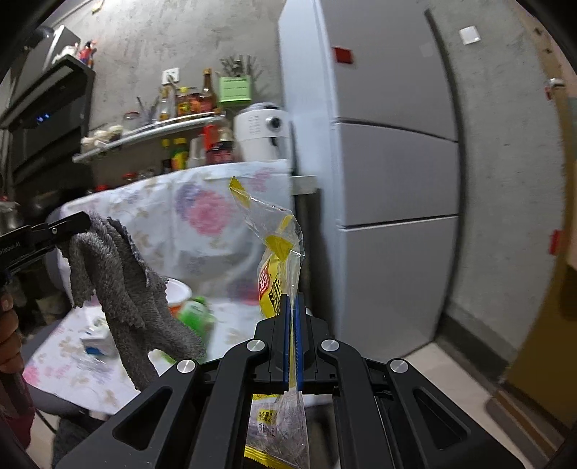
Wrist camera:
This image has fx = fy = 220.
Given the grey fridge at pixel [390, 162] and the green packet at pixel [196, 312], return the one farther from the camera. The grey fridge.
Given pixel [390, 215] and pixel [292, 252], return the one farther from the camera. Pixel [390, 215].
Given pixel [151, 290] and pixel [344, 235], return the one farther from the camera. Pixel [344, 235].
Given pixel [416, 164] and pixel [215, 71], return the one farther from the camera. Pixel [215, 71].
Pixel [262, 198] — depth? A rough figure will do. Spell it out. Fifty-three centimetres.
